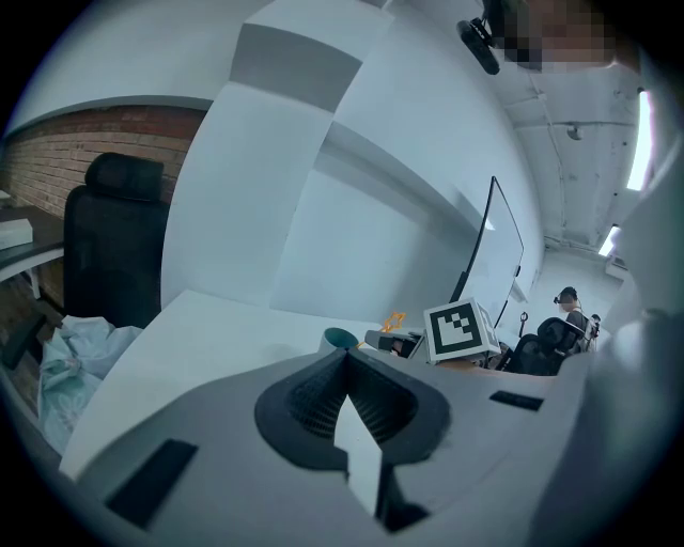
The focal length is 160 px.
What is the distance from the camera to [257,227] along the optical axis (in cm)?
44.9

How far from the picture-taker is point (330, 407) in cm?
7.7

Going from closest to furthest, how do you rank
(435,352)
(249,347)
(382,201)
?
(435,352) < (249,347) < (382,201)

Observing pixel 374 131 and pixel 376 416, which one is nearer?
pixel 376 416

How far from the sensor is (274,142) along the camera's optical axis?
392mm

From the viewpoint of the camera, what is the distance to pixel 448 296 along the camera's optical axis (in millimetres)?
1208

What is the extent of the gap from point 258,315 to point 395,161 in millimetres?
791

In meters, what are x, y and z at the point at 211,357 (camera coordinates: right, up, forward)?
(-0.270, -0.173, 0.247)

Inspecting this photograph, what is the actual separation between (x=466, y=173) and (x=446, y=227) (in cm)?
37.0

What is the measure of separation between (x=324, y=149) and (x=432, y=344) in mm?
778

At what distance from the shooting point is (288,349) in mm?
372

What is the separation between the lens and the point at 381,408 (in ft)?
0.218

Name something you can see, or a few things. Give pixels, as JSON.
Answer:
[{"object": "high-backed black chair", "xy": [112, 247]}, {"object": "strip light", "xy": [641, 140]}, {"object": "brick wall", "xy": [97, 144]}]

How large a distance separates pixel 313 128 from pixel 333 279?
2.067 ft

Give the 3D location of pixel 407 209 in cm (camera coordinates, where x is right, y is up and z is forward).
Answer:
(35.0, 34.6, 83.7)

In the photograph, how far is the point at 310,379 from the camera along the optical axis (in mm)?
65

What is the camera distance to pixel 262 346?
1.130 feet

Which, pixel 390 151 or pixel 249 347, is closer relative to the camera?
pixel 249 347
